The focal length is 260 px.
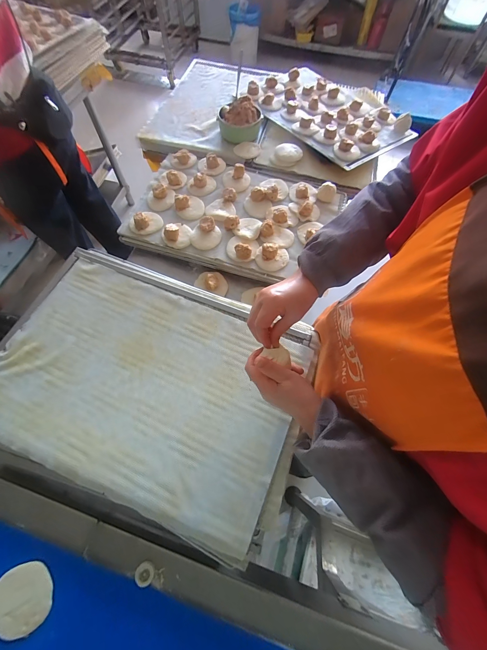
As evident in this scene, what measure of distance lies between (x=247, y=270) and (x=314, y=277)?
1.122 feet

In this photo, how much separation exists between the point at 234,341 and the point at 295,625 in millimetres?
486

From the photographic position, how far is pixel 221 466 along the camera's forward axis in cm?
45.9

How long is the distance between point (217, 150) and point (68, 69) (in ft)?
3.005

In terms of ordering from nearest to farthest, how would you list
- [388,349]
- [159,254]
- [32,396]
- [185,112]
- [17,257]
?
[388,349]
[32,396]
[159,254]
[185,112]
[17,257]

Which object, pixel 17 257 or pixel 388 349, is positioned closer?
pixel 388 349

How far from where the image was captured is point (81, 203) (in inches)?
49.33

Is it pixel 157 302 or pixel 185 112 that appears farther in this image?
pixel 185 112

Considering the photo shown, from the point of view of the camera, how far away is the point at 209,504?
1.429 ft

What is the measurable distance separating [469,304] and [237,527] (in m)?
0.457

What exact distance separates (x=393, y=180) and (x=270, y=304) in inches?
9.82

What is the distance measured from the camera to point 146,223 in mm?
743

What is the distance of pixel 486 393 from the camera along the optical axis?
0.553 ft

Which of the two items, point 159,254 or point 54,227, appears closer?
point 159,254

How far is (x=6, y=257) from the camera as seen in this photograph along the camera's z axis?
1.558 metres

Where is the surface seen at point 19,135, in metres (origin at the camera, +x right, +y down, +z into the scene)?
(-0.691, -0.582, 0.807)

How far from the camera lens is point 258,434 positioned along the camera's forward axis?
0.483m

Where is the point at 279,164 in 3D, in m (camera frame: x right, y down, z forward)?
(0.120, -0.540, 0.881)

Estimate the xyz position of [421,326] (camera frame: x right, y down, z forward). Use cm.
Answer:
(14.8, 0.2, 21.8)

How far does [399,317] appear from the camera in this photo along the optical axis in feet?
0.790

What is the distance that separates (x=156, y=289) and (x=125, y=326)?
10.7cm

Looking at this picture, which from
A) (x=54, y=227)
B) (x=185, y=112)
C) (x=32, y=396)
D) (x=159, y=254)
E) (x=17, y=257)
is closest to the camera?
(x=32, y=396)

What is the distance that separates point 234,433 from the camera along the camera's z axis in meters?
0.485
